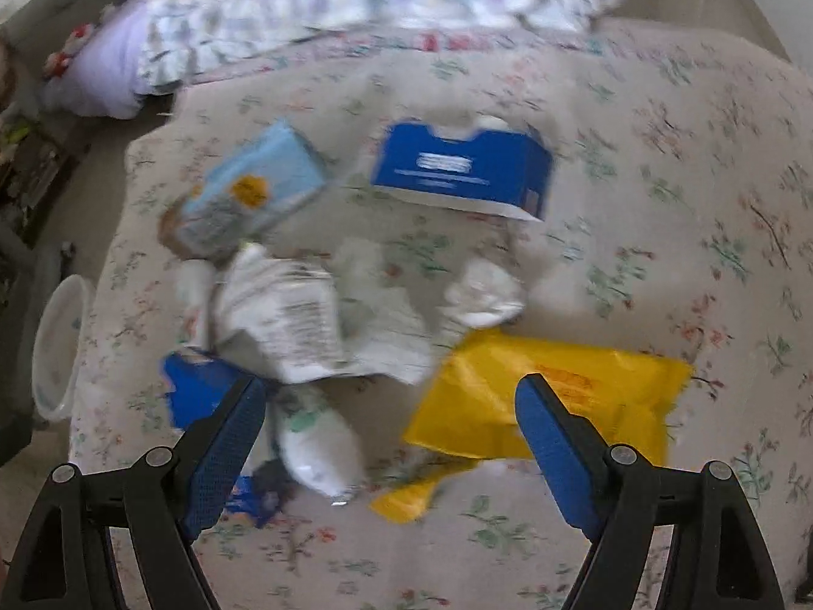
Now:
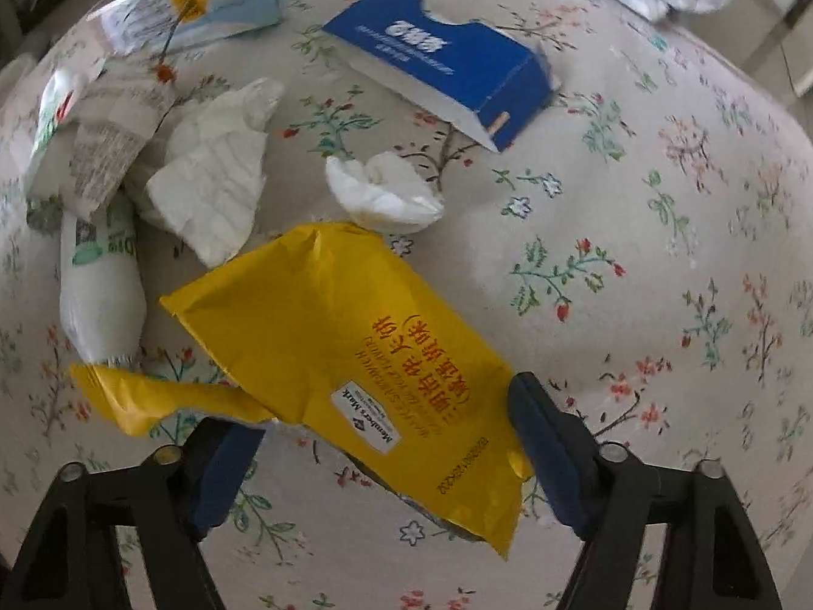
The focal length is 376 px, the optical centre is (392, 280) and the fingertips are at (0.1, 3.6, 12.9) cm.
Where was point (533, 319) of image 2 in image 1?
[615, 318]
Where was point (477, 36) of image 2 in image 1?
[488, 144]
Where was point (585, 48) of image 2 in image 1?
[550, 95]
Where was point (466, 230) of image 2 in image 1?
[548, 285]
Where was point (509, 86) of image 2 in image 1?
[528, 172]
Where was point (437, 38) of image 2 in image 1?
[463, 158]
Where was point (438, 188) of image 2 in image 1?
[517, 266]
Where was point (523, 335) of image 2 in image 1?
[613, 331]
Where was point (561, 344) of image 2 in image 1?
[638, 323]
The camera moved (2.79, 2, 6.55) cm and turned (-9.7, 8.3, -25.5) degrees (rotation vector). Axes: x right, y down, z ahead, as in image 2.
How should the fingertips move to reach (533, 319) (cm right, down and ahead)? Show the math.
Match in image 1: (615, 318)
Lens distortion: too large to triangulate
Depth: about 13.8 cm
Right of the camera: about 5.5 cm
Down from the camera: about 1.5 cm
Offset = (right, down, depth) - fingertips = (5.5, 1.5, 13.8) - (0.1, 3.6, 12.9) = (5.4, -2.1, 0.9) cm
Is that point where the fingertips would close? no
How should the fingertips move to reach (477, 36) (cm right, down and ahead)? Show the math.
Match in image 1: (488, 144)
Lens distortion: too large to triangulate
Depth: about 14.6 cm
Right of the camera: about 4.0 cm
Down from the camera: about -11.5 cm
Offset = (right, down, depth) - fingertips = (4.0, -11.5, 14.6) - (0.1, 3.6, 12.9) = (3.9, -15.1, 1.7) cm
Is that point where the fingertips would close? no
